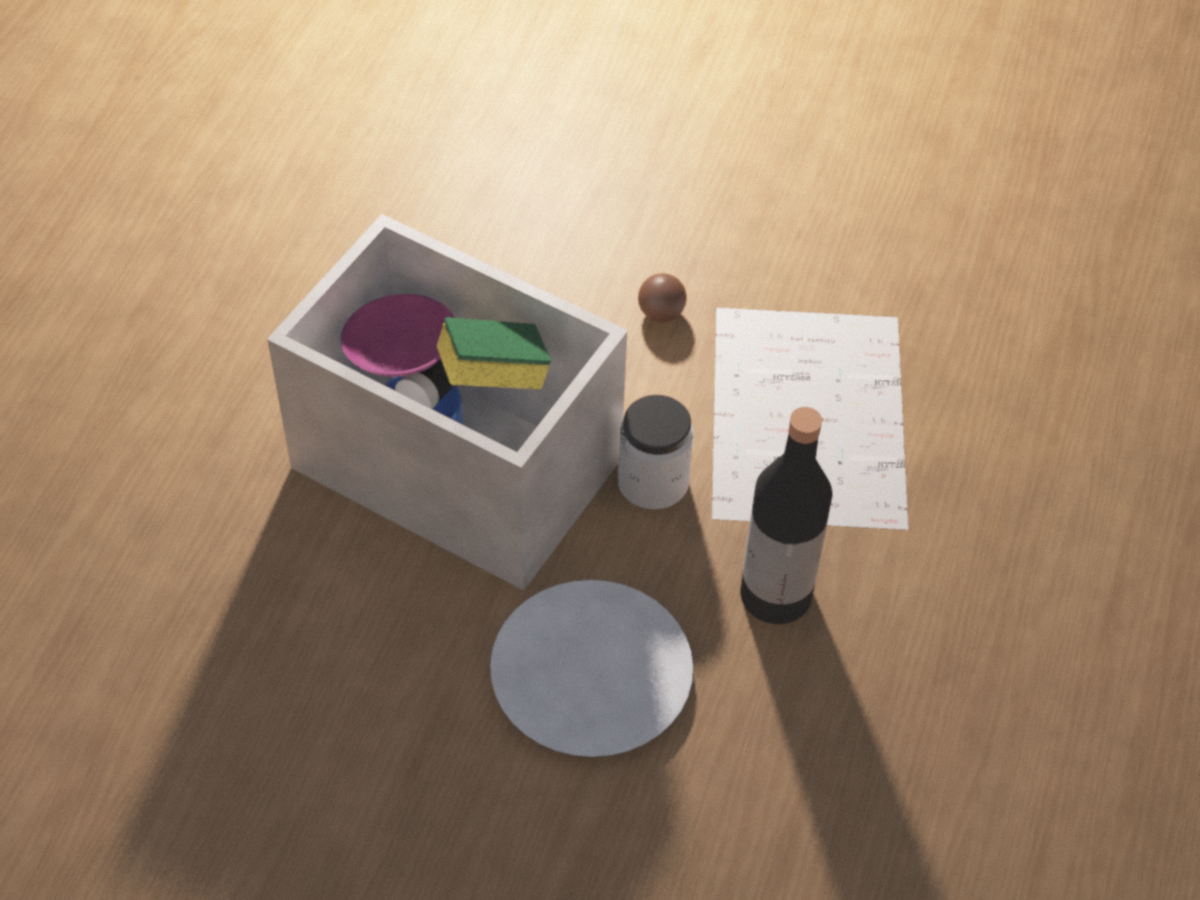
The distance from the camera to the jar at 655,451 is 202 cm.
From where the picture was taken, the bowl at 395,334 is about 206 cm away.
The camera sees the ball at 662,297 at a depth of 222 cm.
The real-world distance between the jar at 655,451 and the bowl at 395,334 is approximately 30 cm.
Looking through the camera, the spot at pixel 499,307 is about 204 cm away.
